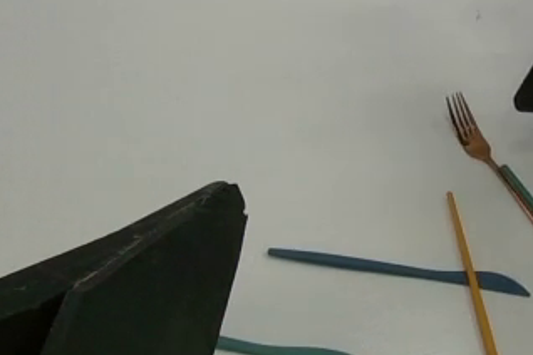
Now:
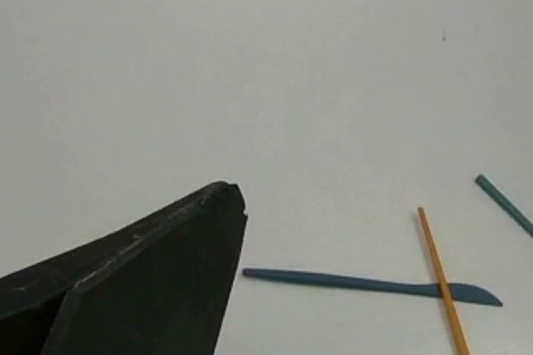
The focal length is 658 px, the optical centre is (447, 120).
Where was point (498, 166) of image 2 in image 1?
[524, 155]
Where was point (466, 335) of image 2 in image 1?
[492, 325]
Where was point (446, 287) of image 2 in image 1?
[473, 275]
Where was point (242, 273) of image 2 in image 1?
[267, 253]
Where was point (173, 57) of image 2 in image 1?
[203, 29]
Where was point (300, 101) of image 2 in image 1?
[330, 78]
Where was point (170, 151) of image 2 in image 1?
[197, 125]
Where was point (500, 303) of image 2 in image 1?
[527, 294]
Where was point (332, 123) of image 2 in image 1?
[362, 101]
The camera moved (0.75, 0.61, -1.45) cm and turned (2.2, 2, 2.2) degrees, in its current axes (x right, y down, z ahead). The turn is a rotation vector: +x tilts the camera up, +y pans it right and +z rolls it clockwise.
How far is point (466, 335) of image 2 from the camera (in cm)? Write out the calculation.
Match in image 1: (492, 325)
Lens distortion: small
With the camera's turn undone = (492, 325) rotated by (-2.2, -2, -2.2) degrees = (478, 351)
Disparity in y = 351 - 335 = 16 px
Pixels from centre = 351 - 120 = 231 px
Depth = (focal length × move down - pixels from centre × move ahead) / disparity = (658 × 0.61 - 231 × (-1.45)) / 16 = (401.38 - (-334.95)) / 16 = 736.33 / 16 = 46.0 cm
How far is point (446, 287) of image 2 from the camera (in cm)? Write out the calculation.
Match in image 1: (473, 275)
Lens distortion: small
With the camera's turn undone = (473, 275) rotated by (-2.2, -2, -2.2) degrees = (457, 301)
Disparity in y = 301 - 287 = 14 px
Pixels from centre = 301 - 120 = 181 px
Depth = (focal length × move down - pixels from centre × move ahead) / disparity = (658 × 0.61 - 181 × (-1.45)) / 14 = (401.38 - (-262.45)) / 14 = 663.83 / 14 = 47.4 cm
